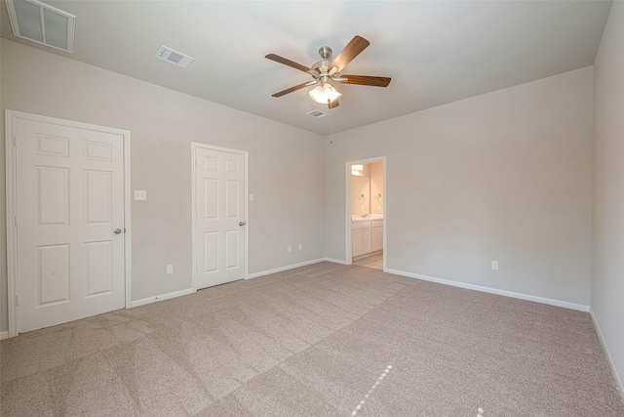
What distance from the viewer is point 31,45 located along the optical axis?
241 centimetres

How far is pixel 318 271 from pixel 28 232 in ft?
12.5

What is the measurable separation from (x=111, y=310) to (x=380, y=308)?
3.21 metres

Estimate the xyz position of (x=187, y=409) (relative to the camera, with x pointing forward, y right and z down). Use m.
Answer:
(1.52, -0.76, 1.23)

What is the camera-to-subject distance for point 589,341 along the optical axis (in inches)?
89.0

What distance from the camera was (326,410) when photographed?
1.51 meters

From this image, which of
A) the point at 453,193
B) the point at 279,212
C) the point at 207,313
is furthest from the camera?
the point at 279,212

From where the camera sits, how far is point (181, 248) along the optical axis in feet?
11.4

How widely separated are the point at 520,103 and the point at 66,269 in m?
5.77

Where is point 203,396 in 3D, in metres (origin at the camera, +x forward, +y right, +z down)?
(1.64, -0.72, 1.23)

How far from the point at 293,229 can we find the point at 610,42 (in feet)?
14.6

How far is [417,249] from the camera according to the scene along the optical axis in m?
4.24

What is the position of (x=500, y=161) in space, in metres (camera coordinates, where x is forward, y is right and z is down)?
(3.42, 2.60, -0.64)

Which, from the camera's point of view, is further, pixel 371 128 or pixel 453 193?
pixel 371 128

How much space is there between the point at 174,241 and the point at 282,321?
1.90m

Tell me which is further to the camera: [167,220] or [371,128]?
[371,128]

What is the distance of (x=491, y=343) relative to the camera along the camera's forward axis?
2.25 m

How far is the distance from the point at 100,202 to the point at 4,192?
27.8 inches

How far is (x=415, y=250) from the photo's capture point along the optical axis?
4.26 metres

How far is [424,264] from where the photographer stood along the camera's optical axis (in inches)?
164

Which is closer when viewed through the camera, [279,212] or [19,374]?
[19,374]

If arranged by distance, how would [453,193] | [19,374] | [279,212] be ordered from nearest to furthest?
[19,374] → [453,193] → [279,212]

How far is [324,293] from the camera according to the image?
139 inches
